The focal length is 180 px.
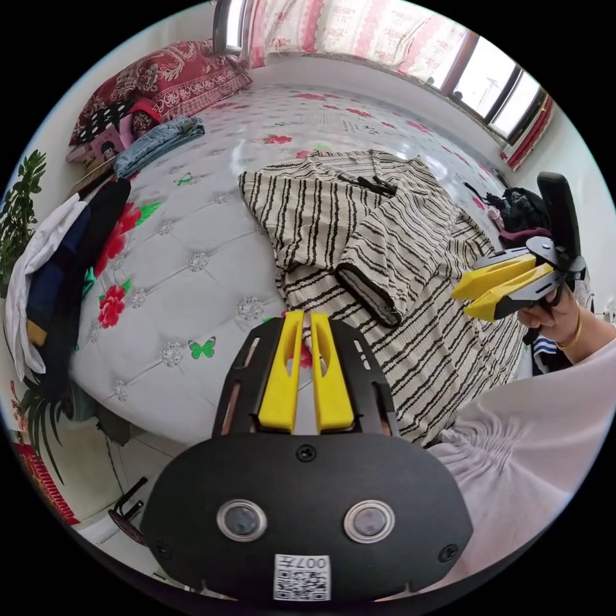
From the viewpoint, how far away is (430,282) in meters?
0.258

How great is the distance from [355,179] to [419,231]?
0.566ft

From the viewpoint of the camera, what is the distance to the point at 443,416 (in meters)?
0.190

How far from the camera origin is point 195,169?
0.289 metres

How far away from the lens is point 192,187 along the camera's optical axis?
26.8cm

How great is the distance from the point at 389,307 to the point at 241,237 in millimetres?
234

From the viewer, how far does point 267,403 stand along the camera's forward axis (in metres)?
0.065

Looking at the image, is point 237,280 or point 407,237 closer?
point 237,280

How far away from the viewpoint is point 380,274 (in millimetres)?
236

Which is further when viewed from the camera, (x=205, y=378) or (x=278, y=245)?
(x=278, y=245)

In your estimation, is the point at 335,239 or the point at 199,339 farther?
the point at 335,239

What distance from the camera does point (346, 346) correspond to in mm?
92

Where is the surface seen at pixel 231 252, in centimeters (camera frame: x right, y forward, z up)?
(-11.1, 23.5, 8.5)

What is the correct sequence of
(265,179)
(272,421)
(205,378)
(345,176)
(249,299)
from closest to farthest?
1. (272,421)
2. (205,378)
3. (249,299)
4. (265,179)
5. (345,176)

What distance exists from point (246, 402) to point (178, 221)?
0.332 meters

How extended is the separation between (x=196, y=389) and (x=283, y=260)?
18.6cm

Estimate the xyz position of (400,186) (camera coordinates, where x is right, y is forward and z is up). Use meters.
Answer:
(0.197, 0.308, 0.274)

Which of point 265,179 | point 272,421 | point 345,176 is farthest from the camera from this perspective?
point 345,176

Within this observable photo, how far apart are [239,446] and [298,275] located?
0.201 metres

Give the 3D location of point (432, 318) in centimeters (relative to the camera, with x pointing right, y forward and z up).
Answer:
(18.6, 23.8, -1.0)

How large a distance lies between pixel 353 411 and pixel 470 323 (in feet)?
1.060

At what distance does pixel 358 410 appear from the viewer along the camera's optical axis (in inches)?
2.48

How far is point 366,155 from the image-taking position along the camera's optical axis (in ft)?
1.192
